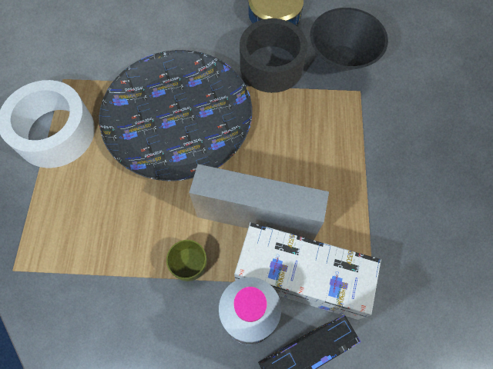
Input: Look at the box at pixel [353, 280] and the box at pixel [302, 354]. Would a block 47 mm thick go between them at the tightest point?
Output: no
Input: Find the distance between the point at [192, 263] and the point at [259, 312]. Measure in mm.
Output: 161 mm
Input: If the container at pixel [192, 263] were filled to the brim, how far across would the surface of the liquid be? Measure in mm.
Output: 43 mm
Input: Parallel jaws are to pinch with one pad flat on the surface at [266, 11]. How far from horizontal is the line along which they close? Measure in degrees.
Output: 89°
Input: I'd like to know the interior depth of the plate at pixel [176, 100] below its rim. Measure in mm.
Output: 18 mm
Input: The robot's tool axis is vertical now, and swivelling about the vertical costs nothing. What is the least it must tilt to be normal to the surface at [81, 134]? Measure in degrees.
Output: 90°
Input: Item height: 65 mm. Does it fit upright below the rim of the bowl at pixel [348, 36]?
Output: no
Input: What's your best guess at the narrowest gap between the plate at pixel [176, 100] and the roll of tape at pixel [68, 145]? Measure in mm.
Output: 12 mm
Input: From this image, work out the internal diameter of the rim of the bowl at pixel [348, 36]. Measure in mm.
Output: 103 mm
